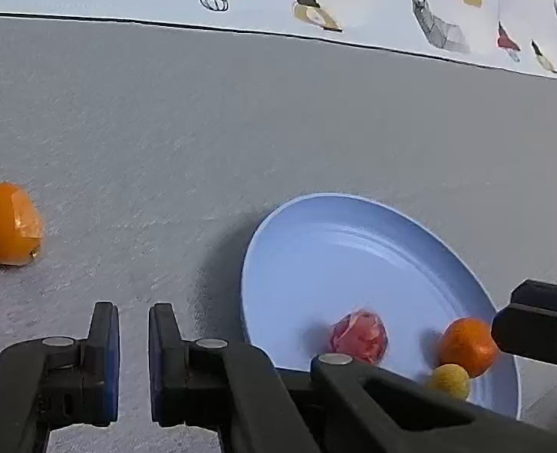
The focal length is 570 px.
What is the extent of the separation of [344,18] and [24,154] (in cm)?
46.2

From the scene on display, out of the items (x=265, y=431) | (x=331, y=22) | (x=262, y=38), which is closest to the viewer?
(x=265, y=431)

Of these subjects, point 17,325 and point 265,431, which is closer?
point 265,431

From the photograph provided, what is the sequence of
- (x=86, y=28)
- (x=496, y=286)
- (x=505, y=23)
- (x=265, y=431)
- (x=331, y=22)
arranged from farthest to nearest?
(x=505, y=23) > (x=331, y=22) > (x=496, y=286) > (x=86, y=28) > (x=265, y=431)

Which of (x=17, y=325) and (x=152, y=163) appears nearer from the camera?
(x=17, y=325)

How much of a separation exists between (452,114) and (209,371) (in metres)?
0.580

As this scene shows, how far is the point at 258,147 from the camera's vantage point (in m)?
0.413

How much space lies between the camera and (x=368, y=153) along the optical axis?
0.480 metres

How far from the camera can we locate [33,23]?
387 millimetres

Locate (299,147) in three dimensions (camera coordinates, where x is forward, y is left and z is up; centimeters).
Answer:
(43.8, -1.7, 6.0)

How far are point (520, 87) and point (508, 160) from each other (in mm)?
288

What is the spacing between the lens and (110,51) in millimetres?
408

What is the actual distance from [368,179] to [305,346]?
187 mm

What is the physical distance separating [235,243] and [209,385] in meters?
0.240

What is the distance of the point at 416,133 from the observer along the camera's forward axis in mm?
545

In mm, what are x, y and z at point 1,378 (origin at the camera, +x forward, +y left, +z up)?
(83, 44, -26)

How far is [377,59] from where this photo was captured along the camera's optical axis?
0.621 metres

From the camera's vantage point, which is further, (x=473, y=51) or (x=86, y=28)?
(x=473, y=51)

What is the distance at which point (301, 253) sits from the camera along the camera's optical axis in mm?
348

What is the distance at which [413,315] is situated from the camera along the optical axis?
367 millimetres

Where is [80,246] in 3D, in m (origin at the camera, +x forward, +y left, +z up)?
(0.284, 0.102, -0.011)

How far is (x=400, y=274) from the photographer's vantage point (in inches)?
15.11

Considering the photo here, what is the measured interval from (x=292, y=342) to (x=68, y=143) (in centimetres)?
17.7
